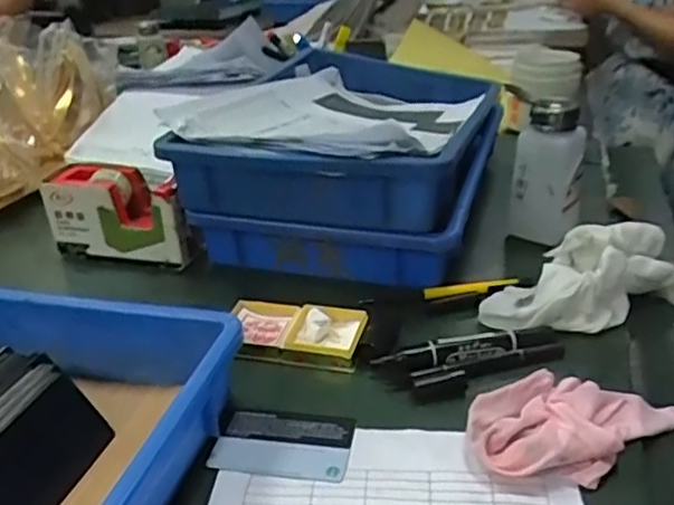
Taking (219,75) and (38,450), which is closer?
(38,450)

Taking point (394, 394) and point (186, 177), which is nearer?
point (394, 394)

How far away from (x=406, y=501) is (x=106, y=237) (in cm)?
37.8

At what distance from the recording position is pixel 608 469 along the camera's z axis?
37.0 cm

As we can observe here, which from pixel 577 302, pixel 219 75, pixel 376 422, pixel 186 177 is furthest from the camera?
pixel 219 75

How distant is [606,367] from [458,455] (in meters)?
0.141

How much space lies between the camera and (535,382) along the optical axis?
0.409m

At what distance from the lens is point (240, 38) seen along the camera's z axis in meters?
0.858

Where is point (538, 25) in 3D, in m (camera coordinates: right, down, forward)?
(0.328, -0.371, 1.067)

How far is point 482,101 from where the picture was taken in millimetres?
663

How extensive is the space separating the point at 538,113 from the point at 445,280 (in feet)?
0.532

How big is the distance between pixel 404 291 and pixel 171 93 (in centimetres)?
46.9

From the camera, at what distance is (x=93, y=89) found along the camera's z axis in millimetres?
880

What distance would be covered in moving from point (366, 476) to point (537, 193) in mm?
310

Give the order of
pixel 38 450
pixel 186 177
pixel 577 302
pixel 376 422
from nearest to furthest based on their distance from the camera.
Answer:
pixel 38 450 → pixel 376 422 → pixel 577 302 → pixel 186 177

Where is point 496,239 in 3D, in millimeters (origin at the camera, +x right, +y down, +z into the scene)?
(148, -12, 605)

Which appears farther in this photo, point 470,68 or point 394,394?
point 470,68

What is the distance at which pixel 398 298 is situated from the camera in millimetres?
527

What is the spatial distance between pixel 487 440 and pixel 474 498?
3.3 cm

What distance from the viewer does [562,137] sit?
54.2 centimetres

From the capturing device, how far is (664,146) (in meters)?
1.184

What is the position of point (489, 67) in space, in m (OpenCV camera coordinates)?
(0.224, -0.273, 0.967)

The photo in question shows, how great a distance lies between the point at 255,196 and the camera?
53.2 cm
